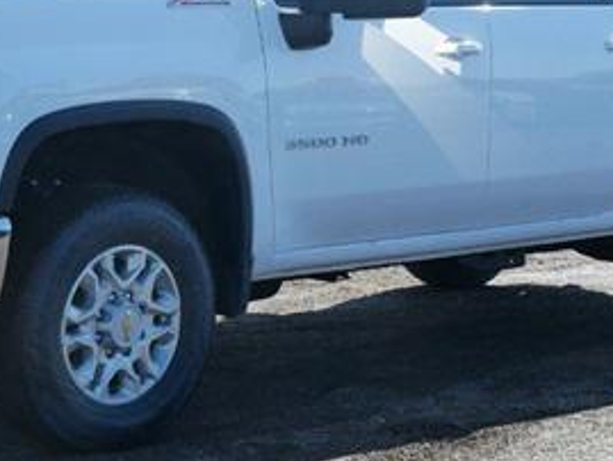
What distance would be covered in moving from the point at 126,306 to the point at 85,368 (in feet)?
0.79

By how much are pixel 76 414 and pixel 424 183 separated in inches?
67.9

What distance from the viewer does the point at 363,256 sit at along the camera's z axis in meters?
7.27

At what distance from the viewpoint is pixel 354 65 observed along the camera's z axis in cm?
701

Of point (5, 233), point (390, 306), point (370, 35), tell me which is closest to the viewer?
point (5, 233)

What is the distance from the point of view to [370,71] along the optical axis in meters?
7.06

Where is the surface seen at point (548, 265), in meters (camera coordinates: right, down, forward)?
(1.39, 0.20, 11.58)

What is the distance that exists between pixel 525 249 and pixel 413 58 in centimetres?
124

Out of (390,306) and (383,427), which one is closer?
(383,427)

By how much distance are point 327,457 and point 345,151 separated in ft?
3.61

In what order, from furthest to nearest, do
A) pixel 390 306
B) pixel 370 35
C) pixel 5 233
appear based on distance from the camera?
1. pixel 390 306
2. pixel 370 35
3. pixel 5 233

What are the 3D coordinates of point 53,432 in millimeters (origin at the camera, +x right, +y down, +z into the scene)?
(-796, 634, 6300)

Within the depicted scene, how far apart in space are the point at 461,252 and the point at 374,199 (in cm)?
65

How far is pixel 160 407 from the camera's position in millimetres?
6575

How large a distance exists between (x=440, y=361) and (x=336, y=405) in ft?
3.56

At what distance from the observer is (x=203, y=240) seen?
6.91 meters

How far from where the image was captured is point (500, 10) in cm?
765

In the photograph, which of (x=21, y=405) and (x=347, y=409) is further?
(x=347, y=409)

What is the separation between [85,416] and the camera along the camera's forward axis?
6353mm

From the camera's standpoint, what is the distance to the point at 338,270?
7.24 metres

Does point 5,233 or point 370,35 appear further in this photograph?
point 370,35

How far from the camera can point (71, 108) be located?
20.2 ft

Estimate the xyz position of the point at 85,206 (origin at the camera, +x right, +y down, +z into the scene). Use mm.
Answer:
(-706, -76, 6379)
